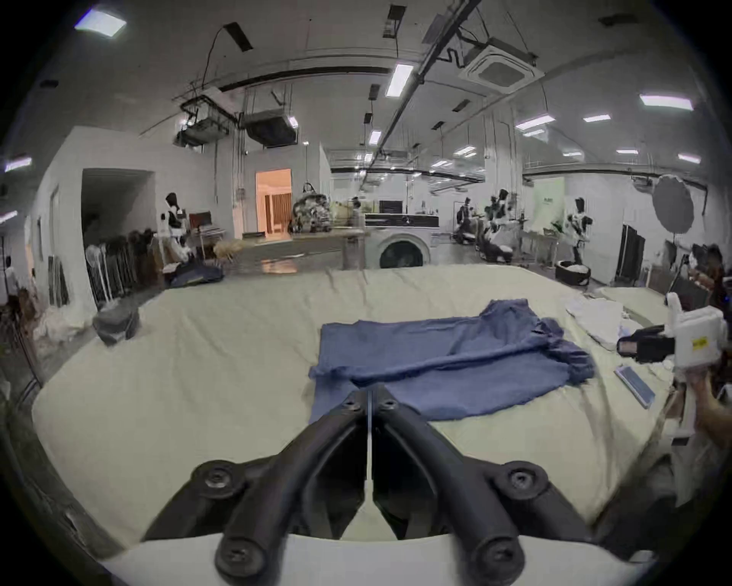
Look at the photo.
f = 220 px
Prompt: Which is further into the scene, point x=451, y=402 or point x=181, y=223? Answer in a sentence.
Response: Point x=181, y=223 sits farther back.

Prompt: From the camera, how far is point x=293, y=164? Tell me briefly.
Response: 17.6 ft or so.

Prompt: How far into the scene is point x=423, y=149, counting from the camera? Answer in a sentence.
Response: It's 22.5 ft away.

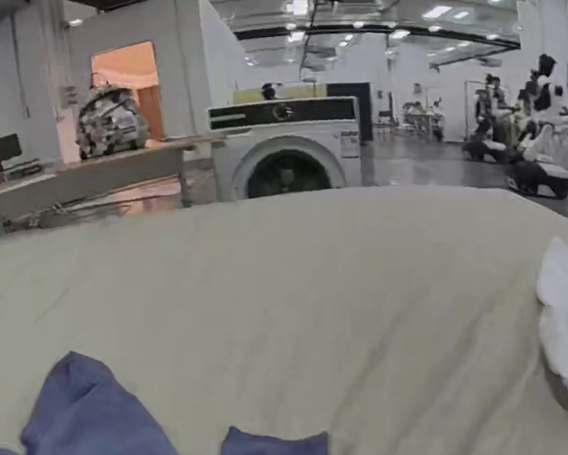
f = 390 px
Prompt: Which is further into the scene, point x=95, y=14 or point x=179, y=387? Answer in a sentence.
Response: Point x=95, y=14 sits farther back.

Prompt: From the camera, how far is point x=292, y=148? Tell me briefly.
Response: 5.1 ft or so.

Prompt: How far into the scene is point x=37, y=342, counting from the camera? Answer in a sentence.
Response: It's 1.4 ft away.

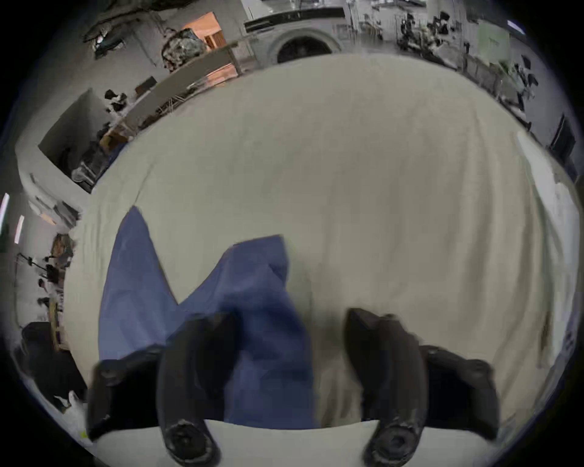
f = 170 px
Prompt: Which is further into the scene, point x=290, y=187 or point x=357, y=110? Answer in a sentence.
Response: Point x=357, y=110 sits farther back.

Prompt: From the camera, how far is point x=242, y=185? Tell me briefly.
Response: 0.5 ft or so.

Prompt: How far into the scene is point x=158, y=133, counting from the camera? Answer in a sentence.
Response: It's 1.2 ft away.

